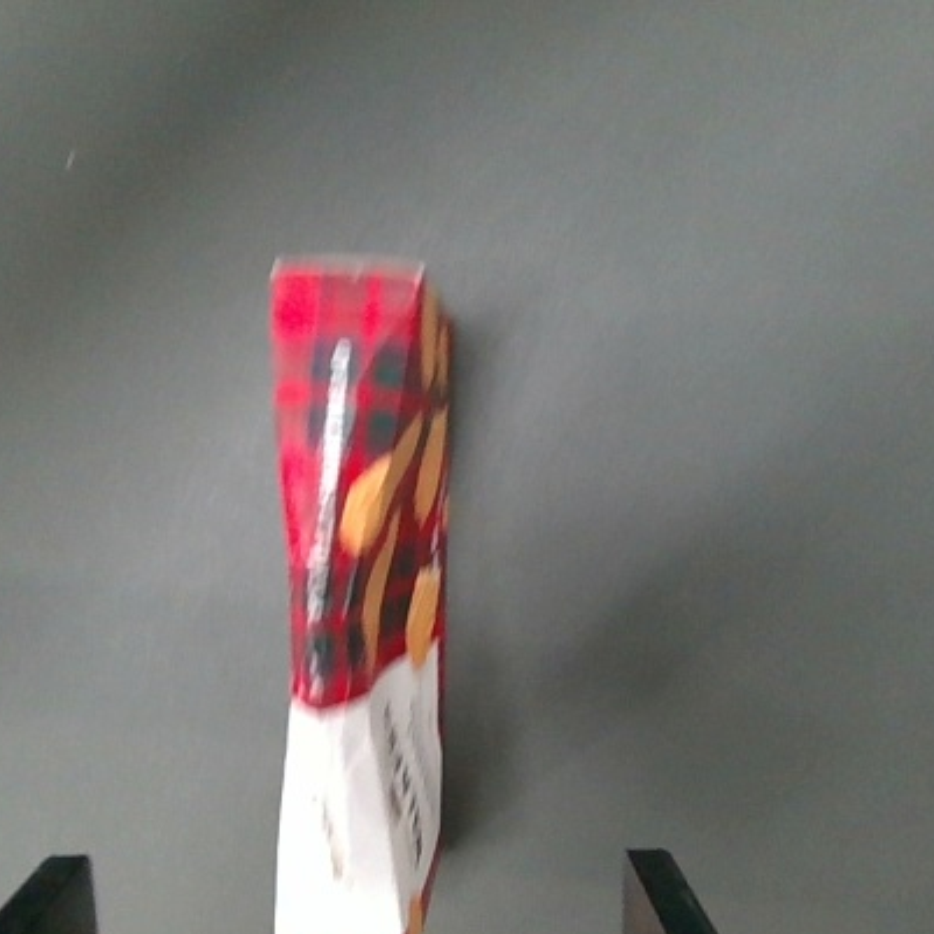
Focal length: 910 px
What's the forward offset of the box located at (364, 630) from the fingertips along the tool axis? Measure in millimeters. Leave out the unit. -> 108
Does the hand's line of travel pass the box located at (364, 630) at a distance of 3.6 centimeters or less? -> Yes
